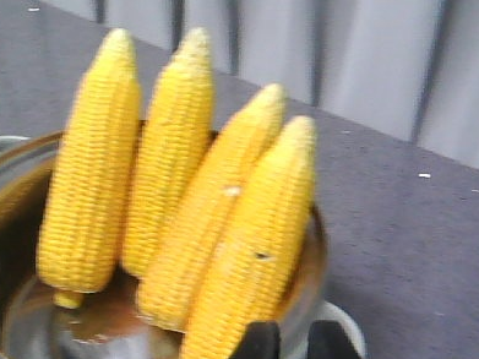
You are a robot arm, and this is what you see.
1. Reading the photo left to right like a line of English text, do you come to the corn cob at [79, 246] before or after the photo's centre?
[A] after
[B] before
[B] before
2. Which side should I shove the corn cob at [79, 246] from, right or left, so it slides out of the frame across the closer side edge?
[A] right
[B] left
[A] right
